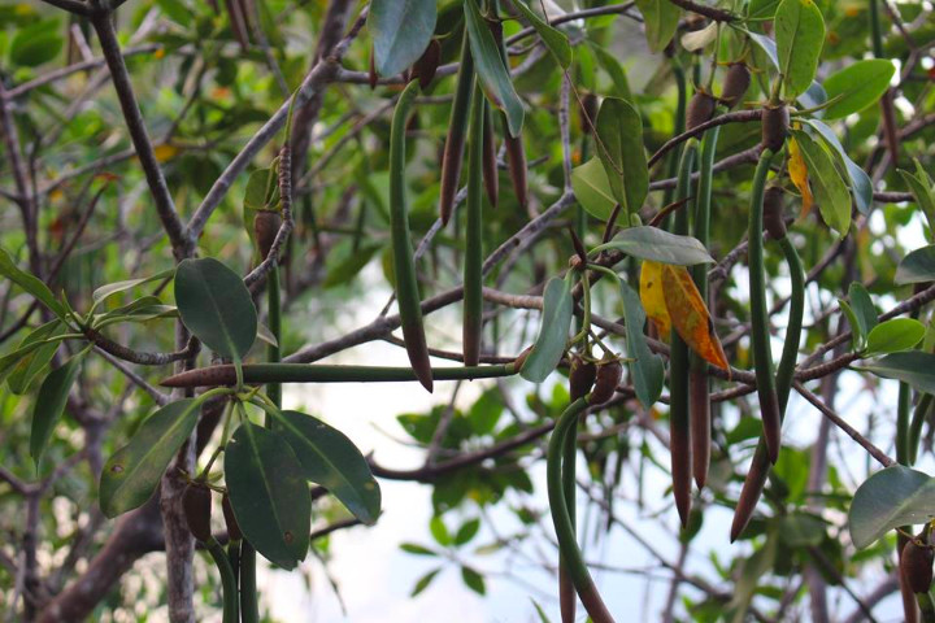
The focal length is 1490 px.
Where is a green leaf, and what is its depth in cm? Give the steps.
Pixel: (269, 493)
Opposite edges: (246, 422), (292, 567)
Size in the image = √((292 − 246)² + (567 − 422)²) = 152 px
Physical size ≈ 9.6 cm
Depth = focal length × physical size / size in the image = 1490 × 9.6 / 152 = 94.1 cm
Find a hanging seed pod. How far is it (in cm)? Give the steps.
Pixel: (198, 510)
Opposite edges: (194, 483), (203, 541)
Size in the image = √((203 − 194)² + (541 − 483)²) = 59 px
Physical size ≈ 3.9 cm
Depth = focal length × physical size / size in the image = 1490 × 3.9 / 59 = 98.5 cm
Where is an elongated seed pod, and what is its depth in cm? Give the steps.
Pixel: (682, 367)
Opposite edges: (682, 526), (690, 139)
Size in the image = √((690 − 682)² + (526 − 139)²) = 387 px
Physical size ≈ 24.6 cm
Depth = focal length × physical size / size in the image = 1490 × 24.6 / 387 = 94.7 cm
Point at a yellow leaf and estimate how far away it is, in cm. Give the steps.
Pixel: (691, 316)
Opposite edges: (665, 265), (722, 369)
Size in the image = √((722 − 665)² + (369 − 265)²) = 119 px
Physical size ≈ 7.6 cm
Depth = focal length × physical size / size in the image = 1490 × 7.6 / 119 = 95.2 cm
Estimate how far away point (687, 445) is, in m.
0.941
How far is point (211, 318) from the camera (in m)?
0.963
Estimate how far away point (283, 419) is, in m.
0.960
